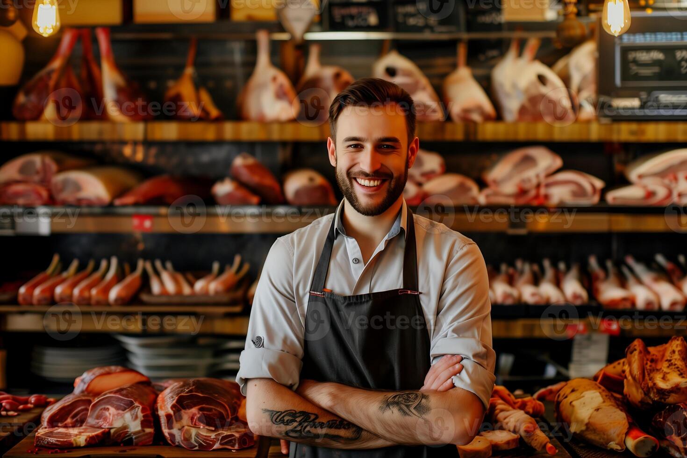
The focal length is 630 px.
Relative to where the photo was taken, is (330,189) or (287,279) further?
(330,189)

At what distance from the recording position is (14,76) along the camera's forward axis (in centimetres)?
356

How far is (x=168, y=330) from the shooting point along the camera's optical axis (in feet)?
10.5

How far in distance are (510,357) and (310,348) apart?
6.67 feet

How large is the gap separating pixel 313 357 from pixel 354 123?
674 mm

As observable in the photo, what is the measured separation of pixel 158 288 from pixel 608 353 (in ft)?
8.14

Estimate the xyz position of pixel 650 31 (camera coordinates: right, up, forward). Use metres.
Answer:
(1.57, 1.01, 3.21)

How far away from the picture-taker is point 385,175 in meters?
1.75

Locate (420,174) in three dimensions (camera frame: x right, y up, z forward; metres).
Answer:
(0.41, 0.29, 3.32)

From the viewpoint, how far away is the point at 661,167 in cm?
319

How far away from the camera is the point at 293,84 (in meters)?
3.61

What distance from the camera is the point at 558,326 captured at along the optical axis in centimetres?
311

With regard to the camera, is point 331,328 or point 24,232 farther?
point 24,232

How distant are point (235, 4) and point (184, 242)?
4.62ft

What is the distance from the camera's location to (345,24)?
335 centimetres

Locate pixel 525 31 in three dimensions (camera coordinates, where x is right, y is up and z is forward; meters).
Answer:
(0.96, 1.05, 3.33)

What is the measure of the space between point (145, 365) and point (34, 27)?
2037 mm

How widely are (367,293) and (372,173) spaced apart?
0.35 meters

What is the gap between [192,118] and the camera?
3324 mm

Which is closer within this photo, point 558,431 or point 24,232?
point 558,431

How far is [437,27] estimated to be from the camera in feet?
10.9
